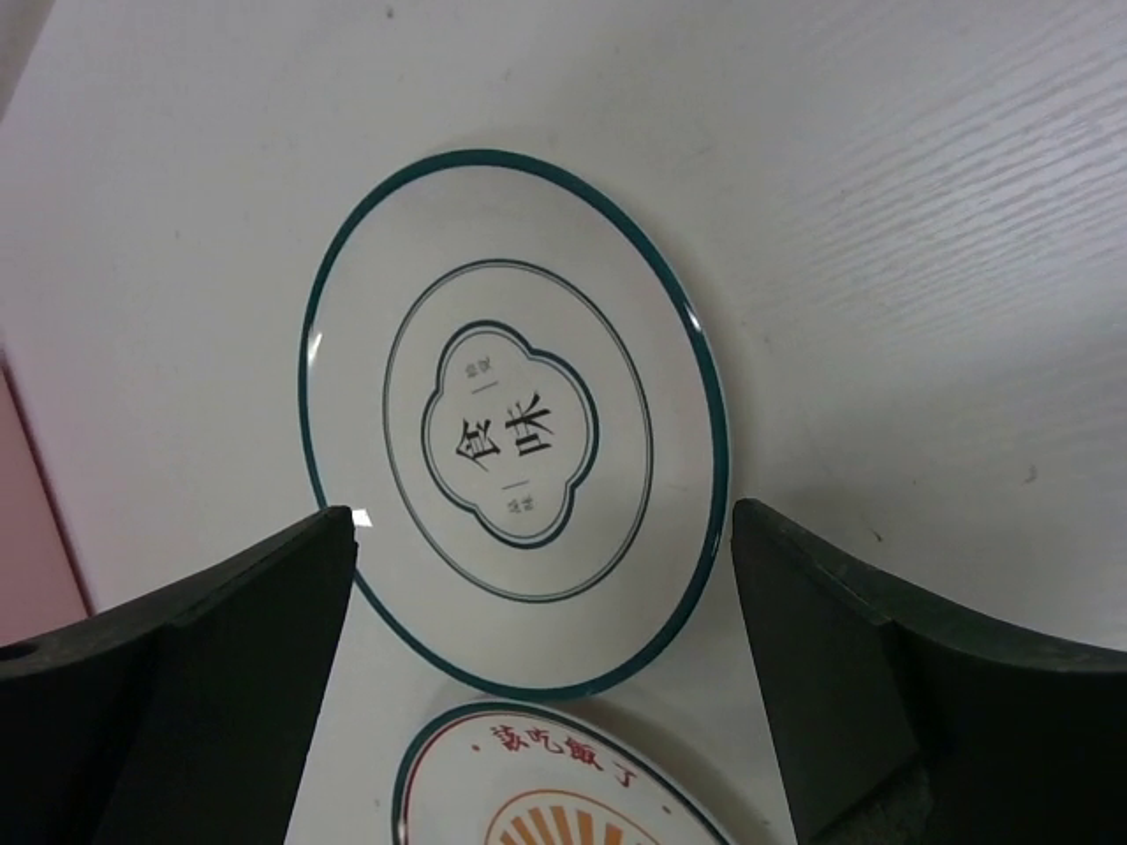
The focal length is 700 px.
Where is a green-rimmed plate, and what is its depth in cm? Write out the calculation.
Position in the image: (511, 386)
Edge pixels: (395, 175), (633, 671)
Apparent size = √((633 − 395)² + (671 − 175)²) = 550 px
Real size ≈ 18.3 cm
Distance = focal length × real size ÷ apparent size = 700 × 18.3 ÷ 550 = 23.3 cm
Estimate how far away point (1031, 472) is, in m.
0.153
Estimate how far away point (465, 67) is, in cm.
22.2
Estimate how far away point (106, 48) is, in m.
0.351
